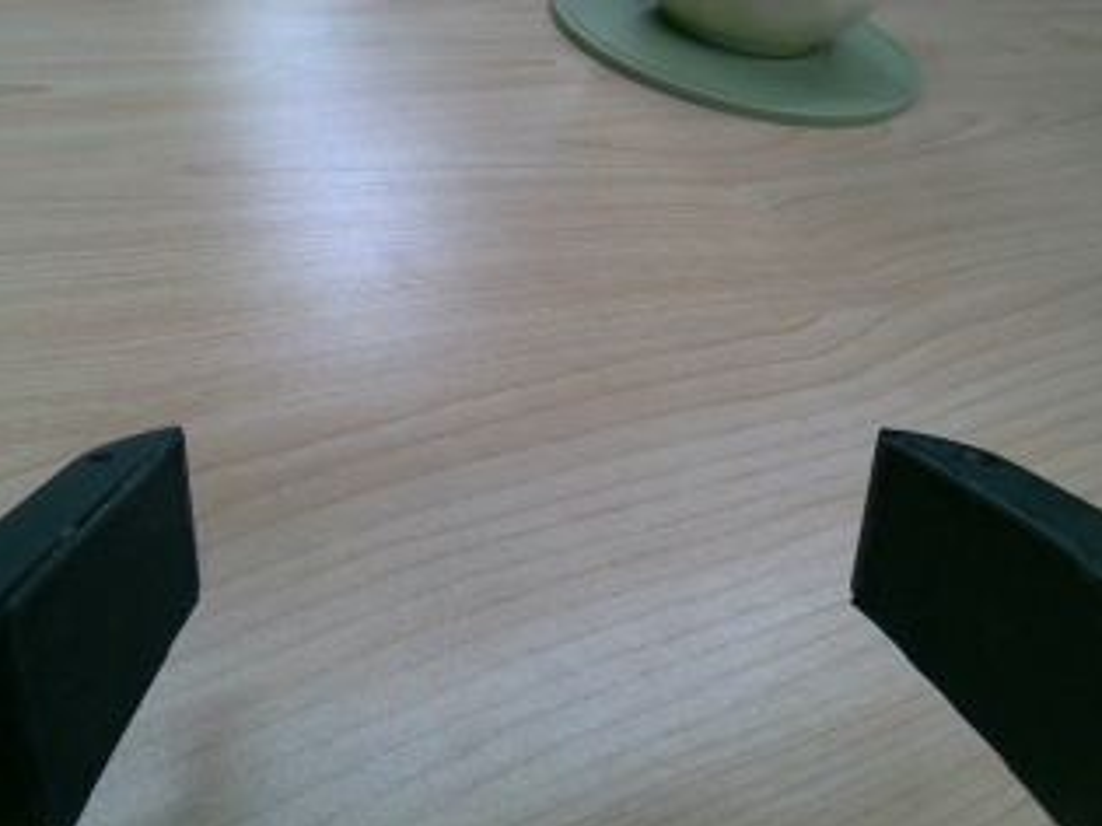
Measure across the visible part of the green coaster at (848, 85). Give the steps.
Actual size ≈ 14.4 cm
Opposite edges: (578, 48), (919, 81)
Size in pixels = √((919 - 578)² + (81 - 48)²) = 343 px
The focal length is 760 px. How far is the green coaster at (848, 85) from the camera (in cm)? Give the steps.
Distance = focal length × actual size / size in pixels = 760 × 14.4 / 343 = 31.9 cm
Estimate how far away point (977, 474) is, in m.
0.081
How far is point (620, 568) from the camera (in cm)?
14.3
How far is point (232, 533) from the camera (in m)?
0.137
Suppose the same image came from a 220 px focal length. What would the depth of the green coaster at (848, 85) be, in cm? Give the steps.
Distance = focal length × actual size / size in pixels = 220 × 14.4 / 343 = 9.2 cm
